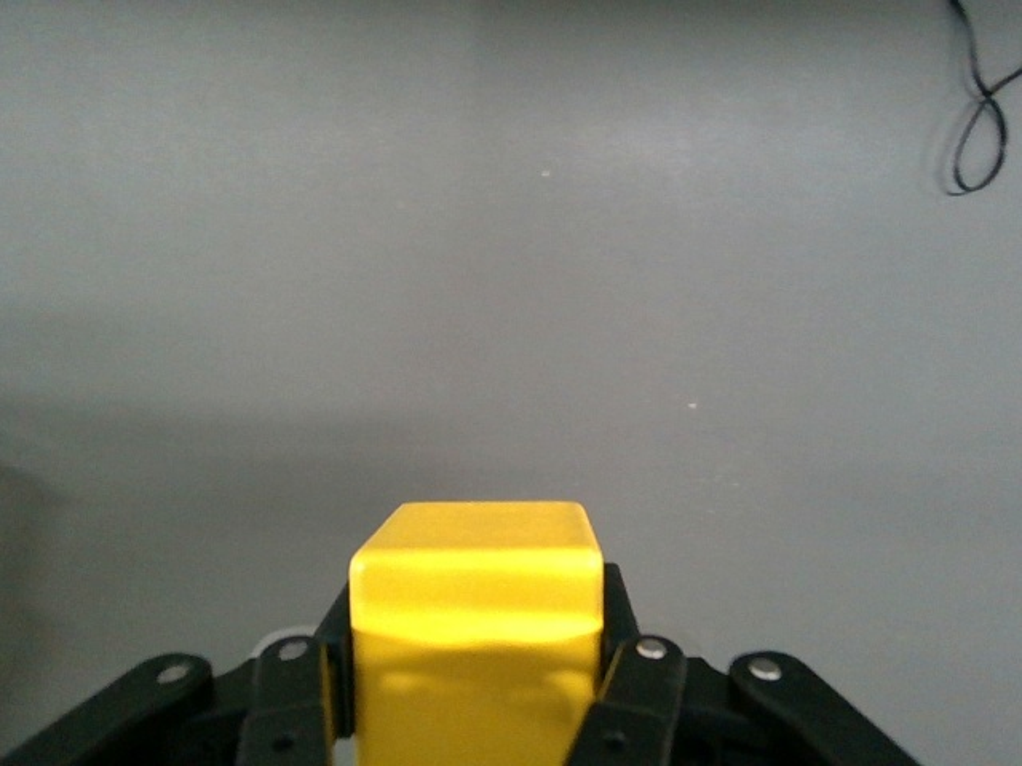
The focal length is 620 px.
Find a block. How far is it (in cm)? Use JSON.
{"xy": [476, 615], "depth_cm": 12.0}
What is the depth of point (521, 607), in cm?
12.0
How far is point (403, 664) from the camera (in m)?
0.12
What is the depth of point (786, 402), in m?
0.54
